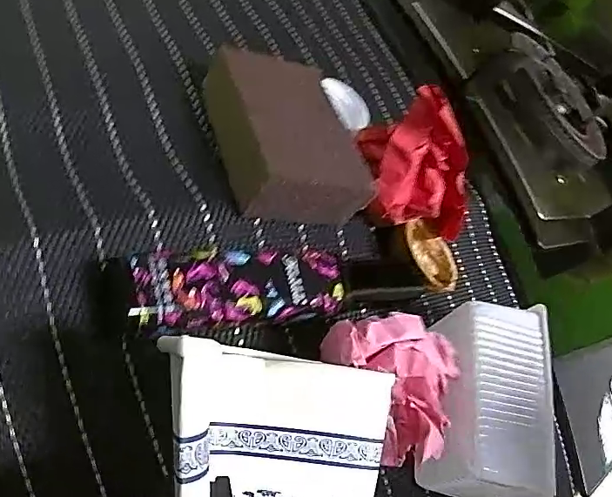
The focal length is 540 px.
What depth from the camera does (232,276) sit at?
0.160 metres

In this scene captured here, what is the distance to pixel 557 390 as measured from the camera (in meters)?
0.276

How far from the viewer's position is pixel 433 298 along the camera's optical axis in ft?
0.804

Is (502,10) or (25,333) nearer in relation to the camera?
(25,333)

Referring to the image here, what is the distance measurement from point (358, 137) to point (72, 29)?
5.08 inches

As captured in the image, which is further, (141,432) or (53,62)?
(53,62)

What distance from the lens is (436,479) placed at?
185mm

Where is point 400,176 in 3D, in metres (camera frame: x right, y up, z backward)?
(0.039, 0.030, -0.214)

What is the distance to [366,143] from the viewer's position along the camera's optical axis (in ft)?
0.734

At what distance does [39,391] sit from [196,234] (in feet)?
0.253

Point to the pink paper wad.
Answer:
(405, 374)

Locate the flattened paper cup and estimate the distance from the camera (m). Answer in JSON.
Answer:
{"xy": [278, 445], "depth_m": 0.140}

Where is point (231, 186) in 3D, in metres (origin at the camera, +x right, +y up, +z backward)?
(-0.027, 0.024, -0.201)

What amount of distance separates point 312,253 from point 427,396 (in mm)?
65

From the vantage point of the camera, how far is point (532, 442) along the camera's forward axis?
0.629 feet

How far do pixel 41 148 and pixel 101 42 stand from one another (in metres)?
0.067

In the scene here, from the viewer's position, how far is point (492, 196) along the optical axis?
31.6 cm

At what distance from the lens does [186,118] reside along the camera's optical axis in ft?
0.688

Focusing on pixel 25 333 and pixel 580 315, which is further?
pixel 580 315
